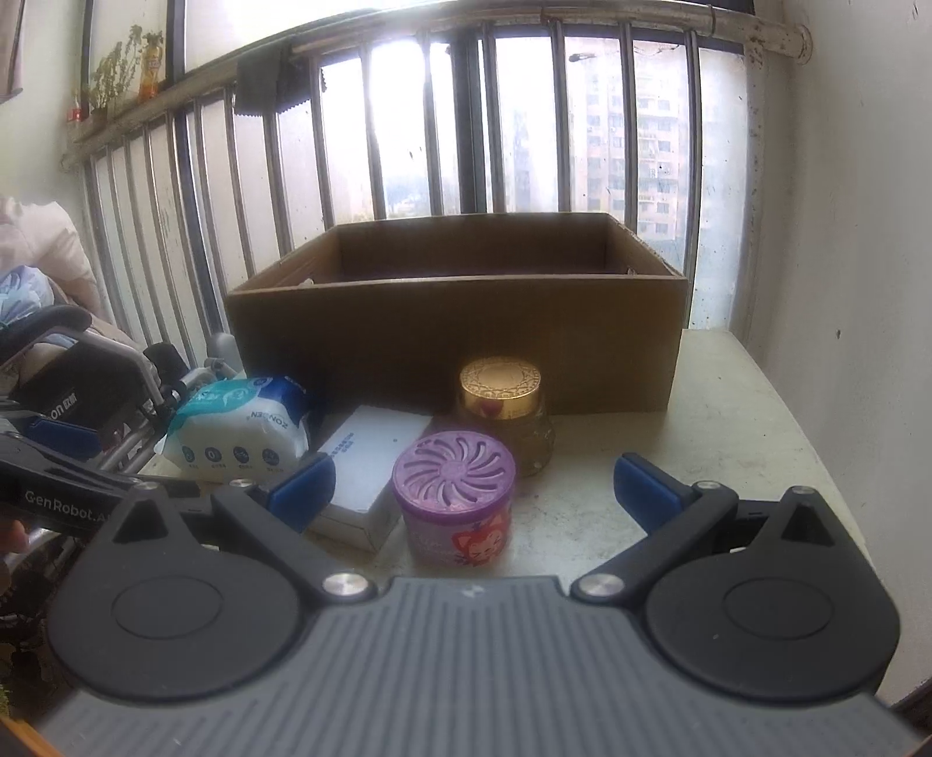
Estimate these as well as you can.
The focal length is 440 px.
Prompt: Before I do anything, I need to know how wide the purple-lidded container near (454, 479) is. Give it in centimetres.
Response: Around 6.4 cm across.

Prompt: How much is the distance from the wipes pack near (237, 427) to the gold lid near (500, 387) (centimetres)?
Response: It comes to 19.4 cm.

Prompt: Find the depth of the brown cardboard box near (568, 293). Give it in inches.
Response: It's roughly 12.7 in from the lens.

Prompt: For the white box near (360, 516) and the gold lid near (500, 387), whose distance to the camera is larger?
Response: I'd go with the gold lid.

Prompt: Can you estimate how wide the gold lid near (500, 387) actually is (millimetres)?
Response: About 53 mm.

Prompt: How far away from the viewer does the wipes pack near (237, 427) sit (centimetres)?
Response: Estimated at 28.5 cm.

